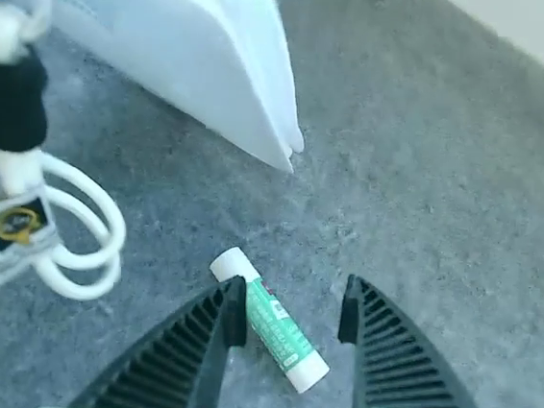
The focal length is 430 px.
In the depth comparison of the glue stick at column 269, row 333 and the spot at pixel column 182, row 125, the closer one is the glue stick at column 269, row 333.
The camera sees the spot at pixel column 47, row 52 at a depth of 297 millimeters.
The spot at pixel column 223, row 266 appears at a camera distance of 236 millimeters.
The range from the camera to the spot at pixel column 113, row 297 is 229 millimeters.
The depth at the spot at pixel column 15, row 120 is 112 millimeters.
The segment joining the spot at pixel column 438, row 361 and the glue stick at column 269, row 333 has a length of 138 millimeters.
